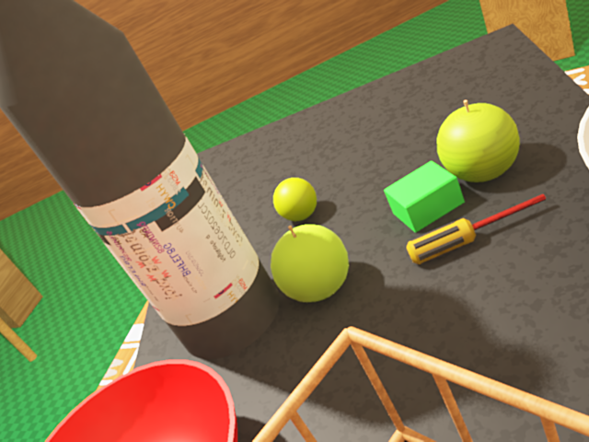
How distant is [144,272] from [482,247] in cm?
24.4

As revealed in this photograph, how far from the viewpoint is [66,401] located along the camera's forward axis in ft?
5.99

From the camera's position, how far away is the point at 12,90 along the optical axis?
14.31 inches

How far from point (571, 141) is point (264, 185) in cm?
30.5

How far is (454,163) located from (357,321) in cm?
15.0

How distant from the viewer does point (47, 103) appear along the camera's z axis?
14.22 inches

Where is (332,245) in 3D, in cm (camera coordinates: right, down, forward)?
(2.8, 1.8, 46.2)

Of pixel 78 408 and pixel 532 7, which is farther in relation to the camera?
pixel 532 7

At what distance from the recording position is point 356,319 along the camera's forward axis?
0.45 meters

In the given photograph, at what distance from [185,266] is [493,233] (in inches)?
8.93

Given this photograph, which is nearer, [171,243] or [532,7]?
[171,243]

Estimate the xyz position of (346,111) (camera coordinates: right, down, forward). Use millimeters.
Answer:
(60, -126, 722)

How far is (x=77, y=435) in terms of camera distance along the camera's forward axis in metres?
0.43

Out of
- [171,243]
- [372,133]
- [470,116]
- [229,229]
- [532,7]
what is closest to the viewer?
[171,243]

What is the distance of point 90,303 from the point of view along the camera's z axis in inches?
86.42

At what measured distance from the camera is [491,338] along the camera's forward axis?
0.39 m

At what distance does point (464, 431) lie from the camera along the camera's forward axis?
301 mm
